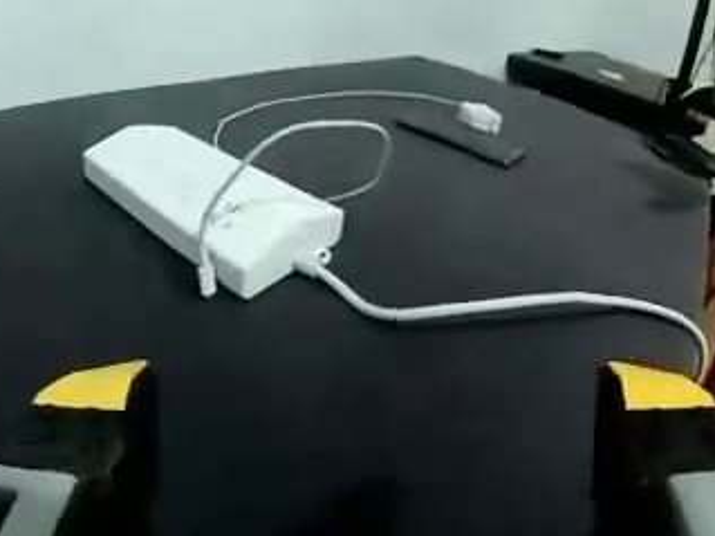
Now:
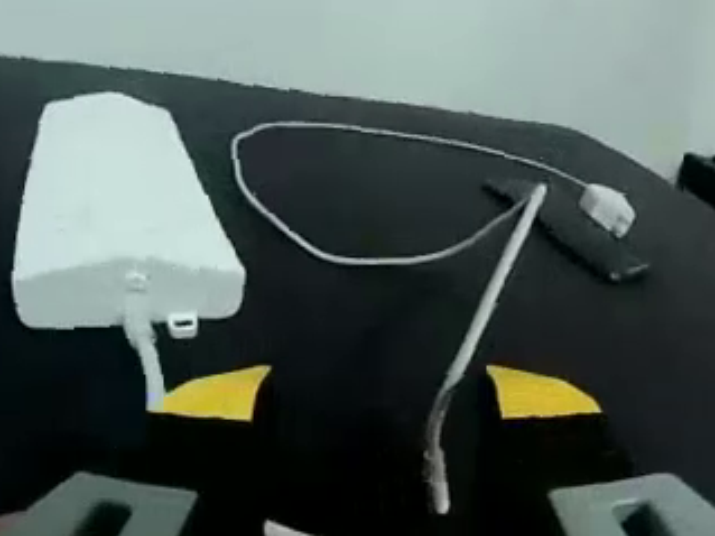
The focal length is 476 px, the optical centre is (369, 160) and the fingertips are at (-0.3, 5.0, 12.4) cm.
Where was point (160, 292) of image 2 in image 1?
[311, 239]
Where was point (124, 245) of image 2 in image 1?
[285, 218]
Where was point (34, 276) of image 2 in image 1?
[254, 261]
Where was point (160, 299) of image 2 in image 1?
[311, 244]
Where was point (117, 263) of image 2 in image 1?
[288, 231]
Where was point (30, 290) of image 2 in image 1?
[254, 271]
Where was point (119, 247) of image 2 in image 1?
[284, 220]
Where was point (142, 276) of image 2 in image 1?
[301, 233]
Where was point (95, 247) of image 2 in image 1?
[271, 226]
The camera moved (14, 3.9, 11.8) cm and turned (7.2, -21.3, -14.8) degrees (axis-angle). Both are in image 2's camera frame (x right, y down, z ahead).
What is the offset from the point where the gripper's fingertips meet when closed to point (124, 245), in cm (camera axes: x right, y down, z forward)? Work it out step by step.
Same point in image 1: (285, 218)
Lens distortion: large, but it mostly cancels out here
Without the rotation = (285, 218) rotated by (-7.2, 21.3, 14.8) degrees = (442, 279)
Shift in x = 442 - 124 = 318 px
Pixels from centre = 442 - 369 = 73 px
Depth = (focal length · move right - pixels from centre · move ahead) / shift = (476 · 14 - 73 · 11.8) / 318 = (6664 - 861.4) / 318 = 5802.6 / 318 = 18.2 cm
Right of the camera ≈ -10.5 cm
Down from the camera ≈ 3.7 cm
From the fingertips = (right, down, depth) - fingertips = (-10.5, 3.7, 18.2) - (-0.3, 5.0, 12.4) = (-10.2, -1.3, 5.8) cm
Between the fingers? no
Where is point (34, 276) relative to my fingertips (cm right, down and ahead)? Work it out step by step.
Same point in image 1: (254, 261)
Lens distortion: too large to triangulate
Depth ≈ 14.5 cm
Right of the camera ≈ -12.8 cm
Down from the camera ≈ 4.5 cm
From the fingertips = (right, down, depth) - fingertips = (-12.8, 4.5, 14.5) - (-0.3, 5.0, 12.4) = (-12.5, -0.5, 2.1) cm
Between the fingers? no
